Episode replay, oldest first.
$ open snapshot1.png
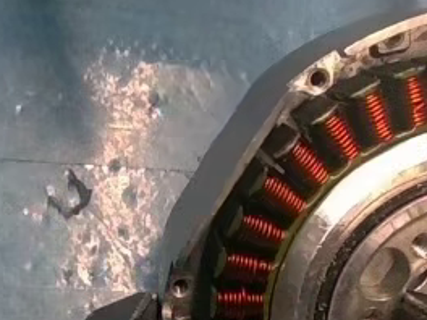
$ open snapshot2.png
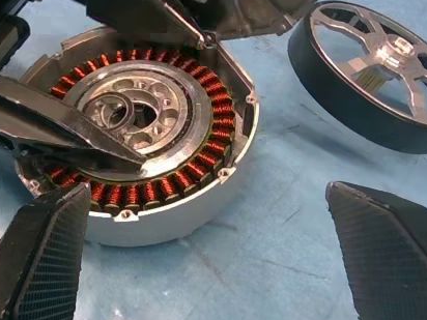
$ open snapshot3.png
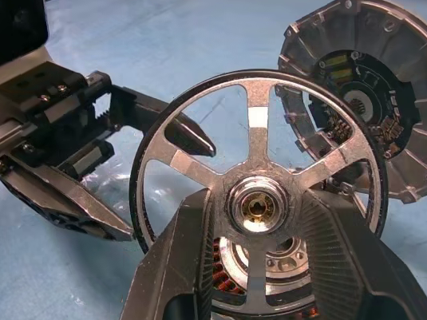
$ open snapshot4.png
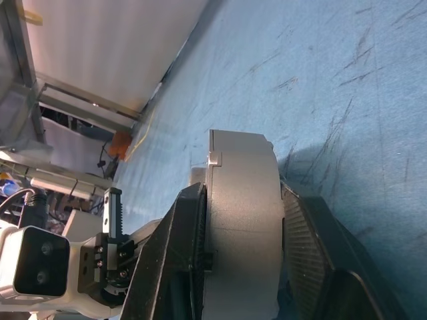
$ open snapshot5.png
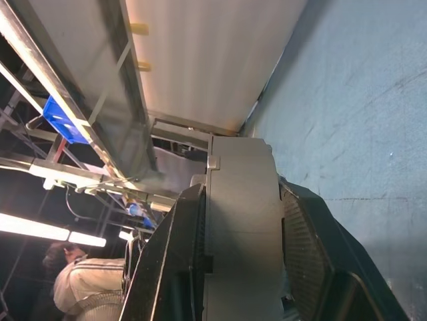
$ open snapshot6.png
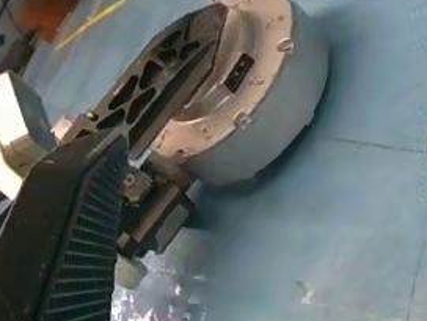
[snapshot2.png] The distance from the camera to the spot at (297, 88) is 210 mm.
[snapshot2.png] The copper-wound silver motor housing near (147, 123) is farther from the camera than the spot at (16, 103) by 31 mm.
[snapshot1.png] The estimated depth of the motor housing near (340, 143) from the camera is 94 mm.
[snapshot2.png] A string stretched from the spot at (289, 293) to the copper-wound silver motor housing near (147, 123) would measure 80 mm.
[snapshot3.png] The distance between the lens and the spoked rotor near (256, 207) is 97 mm.
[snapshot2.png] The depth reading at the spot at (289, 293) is 151 mm.
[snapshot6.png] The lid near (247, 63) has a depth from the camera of 255 mm.
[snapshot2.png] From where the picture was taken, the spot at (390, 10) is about 259 mm away.
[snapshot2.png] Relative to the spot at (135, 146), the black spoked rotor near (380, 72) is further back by 39 mm.
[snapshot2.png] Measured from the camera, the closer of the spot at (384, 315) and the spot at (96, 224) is the spot at (384, 315).
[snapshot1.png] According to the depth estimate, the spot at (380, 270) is 98 mm from the camera.
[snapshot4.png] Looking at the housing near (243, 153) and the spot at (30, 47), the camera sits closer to the housing near (243, 153).
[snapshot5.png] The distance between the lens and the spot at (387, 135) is 202 mm.
